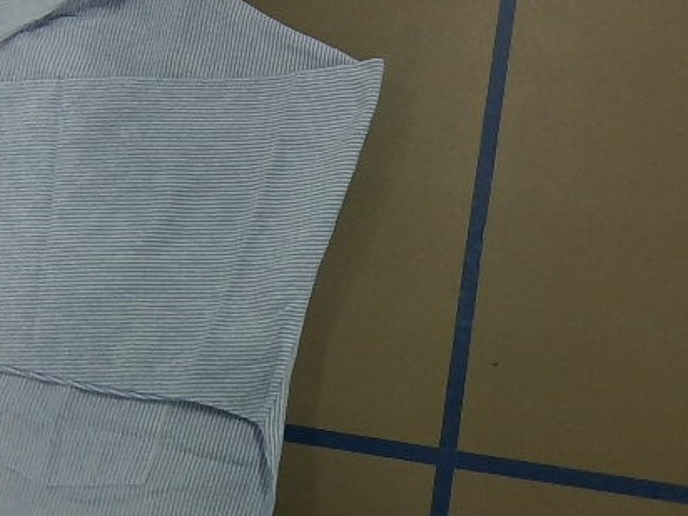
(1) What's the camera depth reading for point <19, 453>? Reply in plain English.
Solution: I'd say 43.0 centimetres.
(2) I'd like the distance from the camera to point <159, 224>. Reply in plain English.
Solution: Approximately 46.0 centimetres.
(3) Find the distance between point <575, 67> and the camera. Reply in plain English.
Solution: Point <575, 67> sits about 48.7 centimetres away.
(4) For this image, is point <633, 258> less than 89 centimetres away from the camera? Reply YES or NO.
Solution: YES
